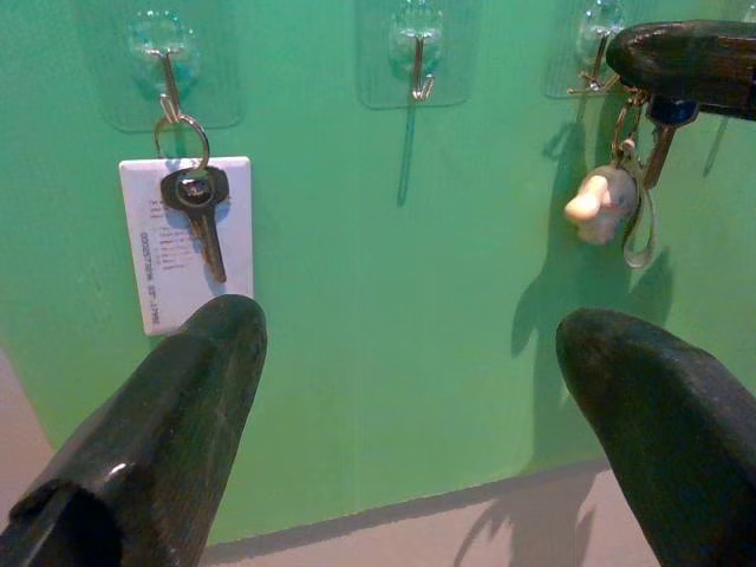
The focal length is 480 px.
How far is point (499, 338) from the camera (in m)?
0.31
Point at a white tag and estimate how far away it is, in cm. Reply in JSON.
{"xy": [177, 284], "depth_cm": 22.3}
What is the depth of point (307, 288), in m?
0.25
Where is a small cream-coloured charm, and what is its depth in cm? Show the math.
Pixel: (605, 201)
Opposite edges: (579, 235), (626, 172)
Apparent size = √((626 - 579)² + (235 - 172)²) = 79 px
Physical size ≈ 3.9 cm
Distance from the camera = focal length × physical size / apparent size = 480 × 3.9 / 79 = 23.7 cm
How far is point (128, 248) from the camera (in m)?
0.22
